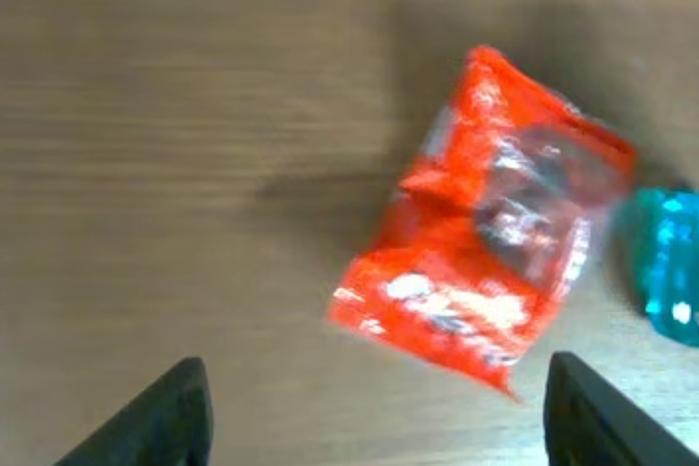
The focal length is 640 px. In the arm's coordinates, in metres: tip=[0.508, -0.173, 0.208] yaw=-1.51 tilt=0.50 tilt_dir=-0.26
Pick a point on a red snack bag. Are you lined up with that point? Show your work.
Red snack bag: at (510, 192)
Where the gripper would land: (303, 238)
Error right in the image ~ 0.090 m
Error up in the image ~ 0.025 m
Image right, in the arm's axes = (cos(yaw), sin(yaw)) = (cos(-1.51), sin(-1.51)) = (0.061, -0.998)
Image up, in the arm's axes = (-sin(yaw), cos(yaw)) = (0.998, 0.061)
Move = error right * image right + error up * image up = 0.090 * (0.061, -0.998) + 0.025 * (0.998, 0.061) = (0.030, -0.088) m
Target = tip + move = (0.508, -0.173) + (0.030, -0.088) = (0.538, -0.261) m
Length of the move = sqrt(0.030**2 + (-0.088)**2) = 0.093 m
Lined up (within 0.02 m)? 0.093 >= 0.02, so no
